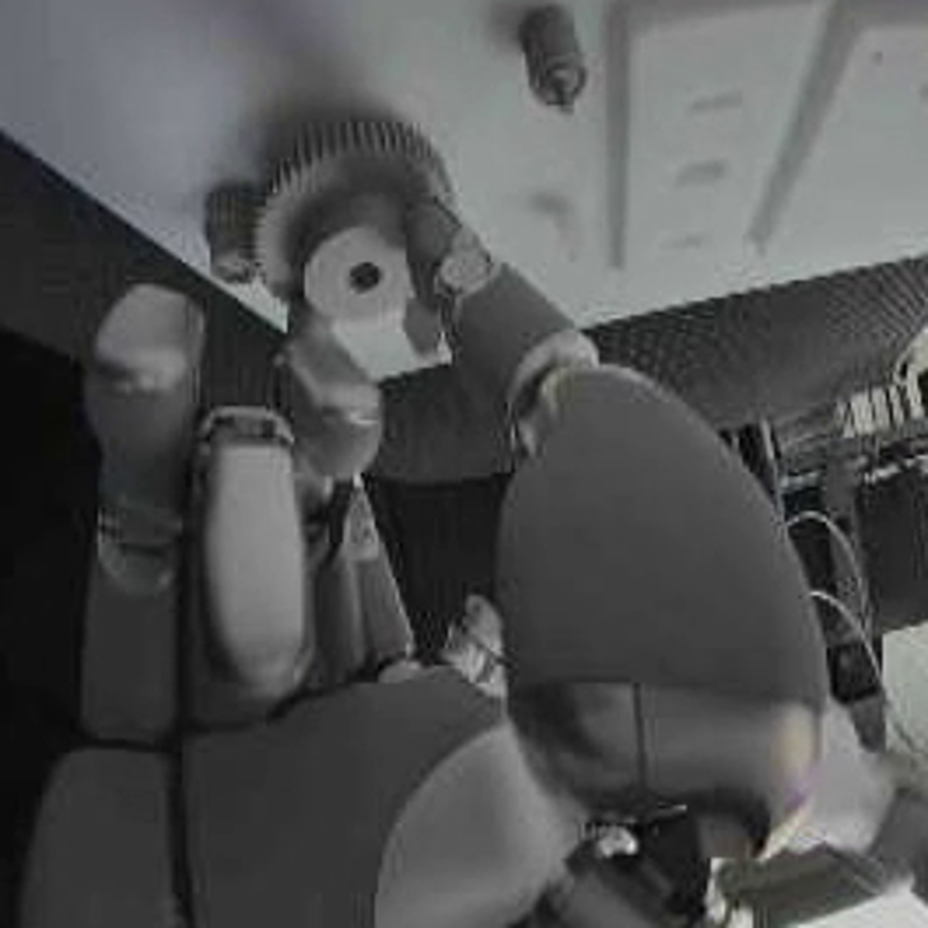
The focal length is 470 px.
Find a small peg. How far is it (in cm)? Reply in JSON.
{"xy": [544, 47], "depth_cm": 9.2}
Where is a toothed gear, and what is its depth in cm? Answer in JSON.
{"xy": [341, 208], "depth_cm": 12.2}
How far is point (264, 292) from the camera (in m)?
0.20
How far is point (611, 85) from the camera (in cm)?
11.2
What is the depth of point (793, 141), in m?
0.12
